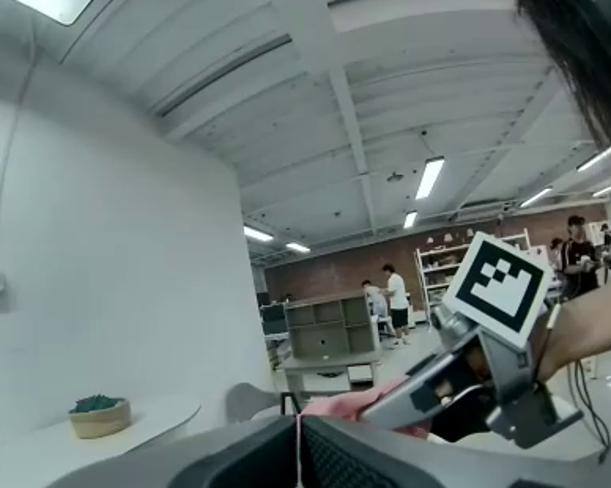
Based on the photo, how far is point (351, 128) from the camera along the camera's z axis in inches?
81.12

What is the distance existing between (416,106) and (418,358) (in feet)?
11.303

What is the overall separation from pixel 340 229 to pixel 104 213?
4540 millimetres

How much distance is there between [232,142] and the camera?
2.254 m

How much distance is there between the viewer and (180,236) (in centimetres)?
156.5

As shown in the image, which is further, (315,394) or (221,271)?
(315,394)

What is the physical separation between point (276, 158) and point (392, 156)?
4.804ft

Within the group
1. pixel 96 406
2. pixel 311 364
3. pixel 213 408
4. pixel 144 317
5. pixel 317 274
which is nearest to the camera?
pixel 96 406

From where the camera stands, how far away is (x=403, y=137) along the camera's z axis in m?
2.583

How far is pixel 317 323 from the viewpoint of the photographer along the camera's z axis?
7.823 feet

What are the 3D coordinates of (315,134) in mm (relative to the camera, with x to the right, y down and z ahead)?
(110, -1133, 2412)

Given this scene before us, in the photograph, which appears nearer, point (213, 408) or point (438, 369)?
point (438, 369)

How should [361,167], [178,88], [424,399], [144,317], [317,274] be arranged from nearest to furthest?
[424,399], [144,317], [178,88], [361,167], [317,274]

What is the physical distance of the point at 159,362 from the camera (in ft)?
3.506

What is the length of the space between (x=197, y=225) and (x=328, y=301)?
4.733ft

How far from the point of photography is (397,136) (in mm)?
2541

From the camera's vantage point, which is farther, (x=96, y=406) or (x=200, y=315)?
(x=200, y=315)

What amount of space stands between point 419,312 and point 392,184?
2.700 metres

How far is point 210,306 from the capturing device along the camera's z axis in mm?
1635

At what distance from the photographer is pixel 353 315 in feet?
7.382

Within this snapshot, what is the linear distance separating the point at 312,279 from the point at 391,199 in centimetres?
240.2

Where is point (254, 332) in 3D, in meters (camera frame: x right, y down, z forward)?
(-0.486, 0.833, 2.078)

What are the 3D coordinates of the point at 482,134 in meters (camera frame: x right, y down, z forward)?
(2.153, -1.432, 2.523)
